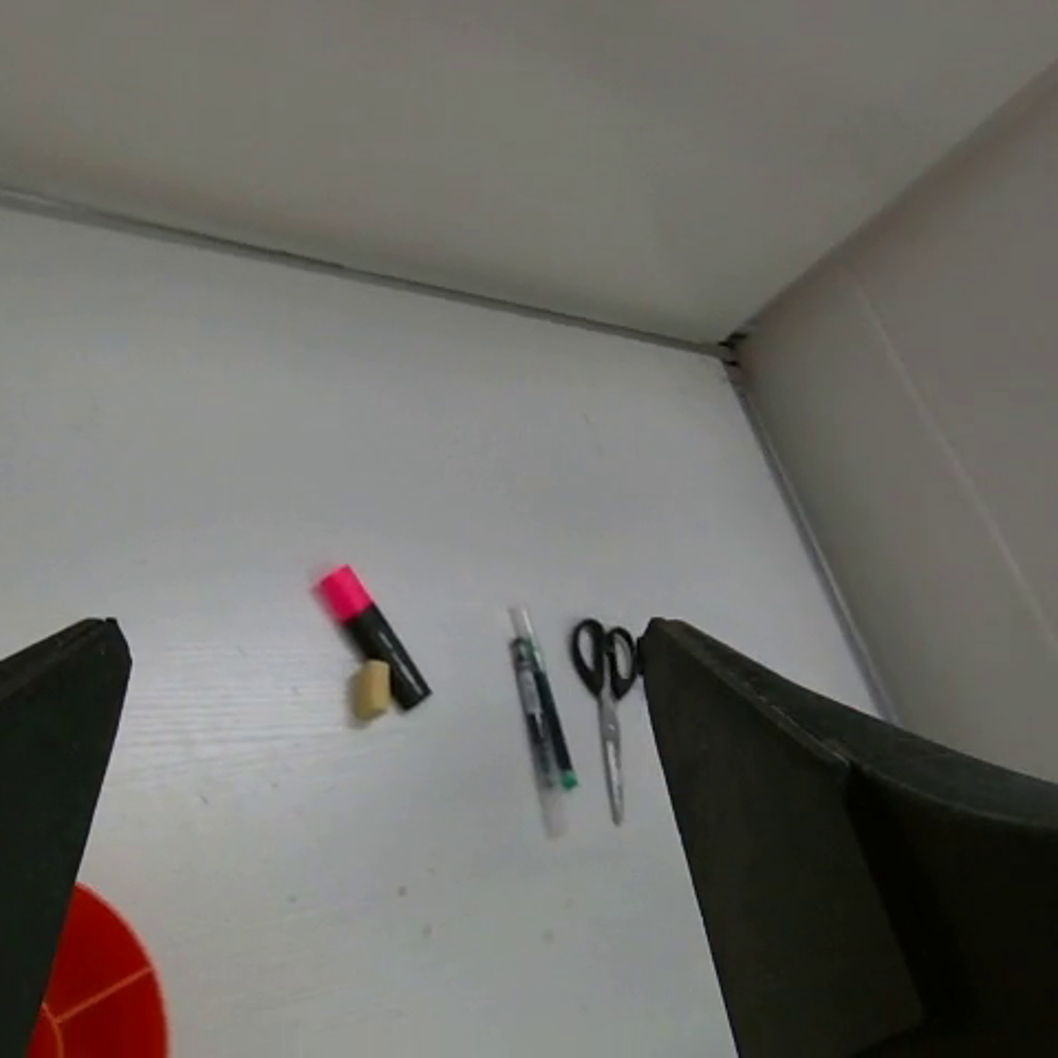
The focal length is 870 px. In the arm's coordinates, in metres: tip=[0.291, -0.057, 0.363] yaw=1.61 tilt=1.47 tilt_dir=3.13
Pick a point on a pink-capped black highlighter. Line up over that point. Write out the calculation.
Pink-capped black highlighter: pixel (344, 594)
Spot straight below the gripper: (56, 926)
Gap right in the image: about 0.136 m
Gap up in the image: about 0.213 m
Image right, in the arm's axes = (cos(yaw), sin(yaw)) = (cos(1.61), sin(1.61)) = (-0.039, 0.999)
Image up, in the arm's axes = (-sin(yaw), cos(yaw)) = (-0.999, -0.039)
Move = gap right * image right + gap up * image up = 0.136 * (-0.039, 0.999) + 0.213 * (-0.999, -0.039) = (-0.218, 0.128) m
Target = tip + move = (0.291, -0.057) + (-0.218, 0.128) = (0.073, 0.071) m
Distance to move = sqrt((-0.218)^2 + 0.128^2) = 0.253 m
Lined up to begin with (within 0.02 m)? 0.253 >= 0.02, so no
